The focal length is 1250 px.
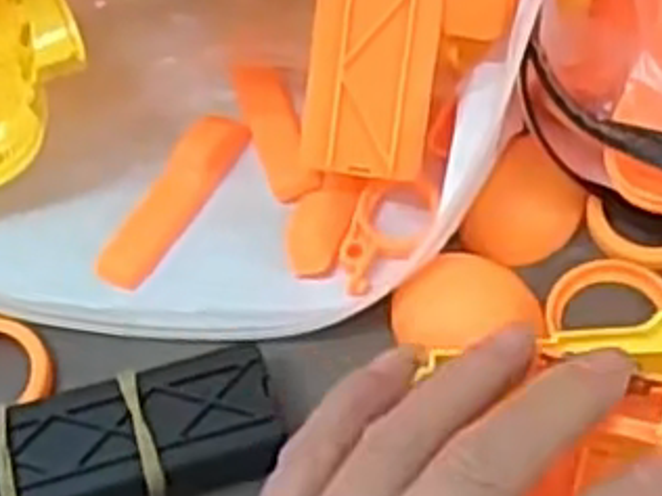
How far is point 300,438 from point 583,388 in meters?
0.06

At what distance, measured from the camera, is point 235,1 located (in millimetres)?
377

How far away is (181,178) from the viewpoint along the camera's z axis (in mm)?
362

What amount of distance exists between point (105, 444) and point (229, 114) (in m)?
0.12

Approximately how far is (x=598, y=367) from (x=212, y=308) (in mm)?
118

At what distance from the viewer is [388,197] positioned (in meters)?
0.35

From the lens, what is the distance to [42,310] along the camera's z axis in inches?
13.61

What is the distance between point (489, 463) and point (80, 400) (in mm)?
113

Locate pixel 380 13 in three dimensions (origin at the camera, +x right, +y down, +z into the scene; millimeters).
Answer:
(13, -59, 320)

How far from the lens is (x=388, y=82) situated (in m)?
0.33

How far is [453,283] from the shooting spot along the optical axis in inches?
13.09

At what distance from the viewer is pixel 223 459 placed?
30.5 centimetres

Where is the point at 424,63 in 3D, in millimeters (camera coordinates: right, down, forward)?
(24, -48, 327)

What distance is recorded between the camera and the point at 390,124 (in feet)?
1.08

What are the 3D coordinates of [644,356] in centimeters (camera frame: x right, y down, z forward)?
(7.4, 2.6, 29.1)

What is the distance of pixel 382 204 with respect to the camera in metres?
0.35
